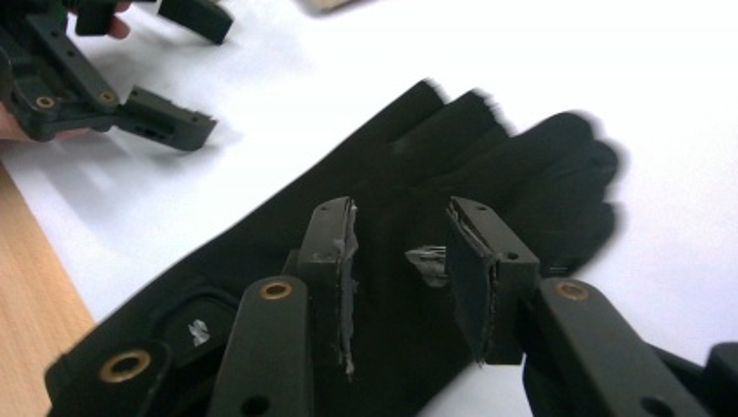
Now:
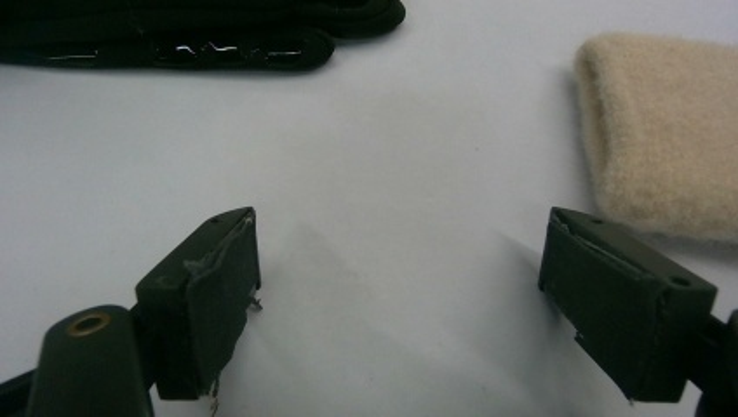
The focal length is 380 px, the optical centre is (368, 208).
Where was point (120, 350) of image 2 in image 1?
on the gripper
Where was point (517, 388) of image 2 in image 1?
out of view
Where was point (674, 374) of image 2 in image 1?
on the gripper
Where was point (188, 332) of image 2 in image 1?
on the gripper
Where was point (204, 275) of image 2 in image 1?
on the gripper
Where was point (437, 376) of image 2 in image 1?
out of view
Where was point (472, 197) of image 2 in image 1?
out of view
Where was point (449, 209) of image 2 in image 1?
out of view
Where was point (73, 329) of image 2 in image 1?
on the gripper
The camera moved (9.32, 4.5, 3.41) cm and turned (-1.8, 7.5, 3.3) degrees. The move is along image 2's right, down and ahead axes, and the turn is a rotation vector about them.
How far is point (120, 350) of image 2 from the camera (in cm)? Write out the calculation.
Match in image 1: it moves with the camera, so can't triangulate
Depth ≈ 5.2 cm
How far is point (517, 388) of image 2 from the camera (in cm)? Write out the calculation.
Match in image 1: out of view, so can't triangulate
Depth ≈ 9.2 cm
